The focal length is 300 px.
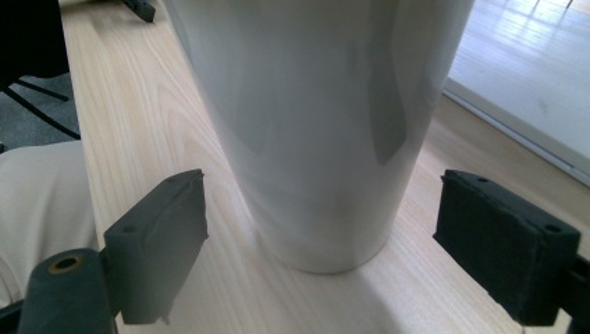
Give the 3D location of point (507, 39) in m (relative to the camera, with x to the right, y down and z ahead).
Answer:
(0.175, -0.104, 0.246)

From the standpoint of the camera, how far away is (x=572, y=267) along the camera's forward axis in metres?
0.06

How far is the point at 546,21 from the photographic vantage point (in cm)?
25.6

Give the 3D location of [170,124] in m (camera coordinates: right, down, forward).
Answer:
(-0.097, -0.033, 0.236)

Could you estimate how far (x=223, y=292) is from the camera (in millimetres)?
153

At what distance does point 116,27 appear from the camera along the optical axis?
36.4 centimetres

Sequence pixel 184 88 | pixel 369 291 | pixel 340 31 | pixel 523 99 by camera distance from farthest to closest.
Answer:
pixel 184 88 → pixel 523 99 → pixel 369 291 → pixel 340 31

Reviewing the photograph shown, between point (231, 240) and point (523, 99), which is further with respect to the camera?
point (523, 99)

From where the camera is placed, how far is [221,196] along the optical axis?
0.620 ft

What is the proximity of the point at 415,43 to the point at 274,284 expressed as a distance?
0.13 metres

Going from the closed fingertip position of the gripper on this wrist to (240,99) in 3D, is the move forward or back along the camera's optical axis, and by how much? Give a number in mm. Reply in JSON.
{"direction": "back", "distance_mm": 31}

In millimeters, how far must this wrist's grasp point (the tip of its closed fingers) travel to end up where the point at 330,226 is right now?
19

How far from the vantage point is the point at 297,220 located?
119 mm

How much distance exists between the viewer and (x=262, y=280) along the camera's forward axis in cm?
15.5

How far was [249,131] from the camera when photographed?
90 millimetres

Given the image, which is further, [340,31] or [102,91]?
[102,91]

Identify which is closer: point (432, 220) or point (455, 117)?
point (432, 220)

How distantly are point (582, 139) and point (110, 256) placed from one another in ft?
0.78

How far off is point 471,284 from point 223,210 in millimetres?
137

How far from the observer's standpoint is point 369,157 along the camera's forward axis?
0.10 meters

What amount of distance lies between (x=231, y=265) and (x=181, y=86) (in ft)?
0.58

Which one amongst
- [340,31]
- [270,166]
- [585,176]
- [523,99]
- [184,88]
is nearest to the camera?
[340,31]

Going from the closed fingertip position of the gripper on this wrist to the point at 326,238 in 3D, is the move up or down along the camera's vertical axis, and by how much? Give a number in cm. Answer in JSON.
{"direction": "down", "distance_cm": 2.3}

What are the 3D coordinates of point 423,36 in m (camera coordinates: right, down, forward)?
(0.030, -0.030, 0.070)

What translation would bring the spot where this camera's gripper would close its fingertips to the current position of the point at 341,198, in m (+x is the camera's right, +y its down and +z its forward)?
(0.008, 0.005, -0.005)

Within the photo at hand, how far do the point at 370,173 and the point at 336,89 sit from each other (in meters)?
0.04

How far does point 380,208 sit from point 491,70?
17.4 cm
